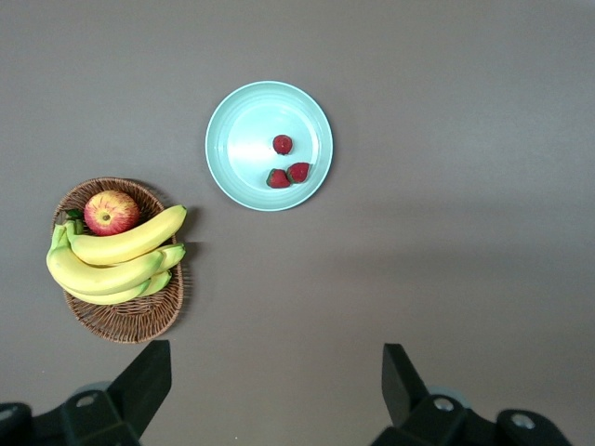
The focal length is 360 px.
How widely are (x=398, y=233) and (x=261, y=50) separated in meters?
0.364

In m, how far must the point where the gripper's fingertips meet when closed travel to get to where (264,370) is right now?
0.515

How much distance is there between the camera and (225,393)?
0.648 m

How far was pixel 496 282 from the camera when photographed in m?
0.605

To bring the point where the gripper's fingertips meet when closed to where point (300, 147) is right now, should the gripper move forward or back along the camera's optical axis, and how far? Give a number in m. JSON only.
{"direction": "forward", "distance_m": 0.409}

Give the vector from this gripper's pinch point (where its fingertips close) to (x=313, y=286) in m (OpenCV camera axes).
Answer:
(0.033, 0.039, 0.449)

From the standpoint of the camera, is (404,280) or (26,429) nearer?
(26,429)

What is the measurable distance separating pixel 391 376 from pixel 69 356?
704 mm

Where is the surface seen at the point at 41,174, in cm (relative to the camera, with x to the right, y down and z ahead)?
(-43.3, -8.8, 59.6)

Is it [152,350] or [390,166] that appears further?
[390,166]

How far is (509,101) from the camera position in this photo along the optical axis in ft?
1.839

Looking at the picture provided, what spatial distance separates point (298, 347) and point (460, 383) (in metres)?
0.294

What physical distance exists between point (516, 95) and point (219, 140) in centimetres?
47.0

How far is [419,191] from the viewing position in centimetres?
58.5

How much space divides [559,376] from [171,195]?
2.424 ft

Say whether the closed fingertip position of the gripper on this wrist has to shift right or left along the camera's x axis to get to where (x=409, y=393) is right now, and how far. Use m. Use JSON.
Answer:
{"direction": "right", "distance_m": 0.045}

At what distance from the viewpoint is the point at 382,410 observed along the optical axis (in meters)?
0.644

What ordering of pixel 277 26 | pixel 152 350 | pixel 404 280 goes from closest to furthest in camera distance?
pixel 152 350 < pixel 277 26 < pixel 404 280

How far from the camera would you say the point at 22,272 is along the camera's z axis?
0.624 meters

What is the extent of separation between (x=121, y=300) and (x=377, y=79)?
51.8 cm

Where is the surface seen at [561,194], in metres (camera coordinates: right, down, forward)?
(0.425, -0.053, 0.580)

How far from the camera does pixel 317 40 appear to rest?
55.4cm

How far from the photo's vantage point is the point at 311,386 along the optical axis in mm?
641

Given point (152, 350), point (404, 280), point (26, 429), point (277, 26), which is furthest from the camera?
point (404, 280)

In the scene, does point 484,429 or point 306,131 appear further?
point 306,131

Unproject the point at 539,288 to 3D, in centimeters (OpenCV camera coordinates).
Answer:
(40.5, 10.4, 60.5)

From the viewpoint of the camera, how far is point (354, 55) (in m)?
0.556
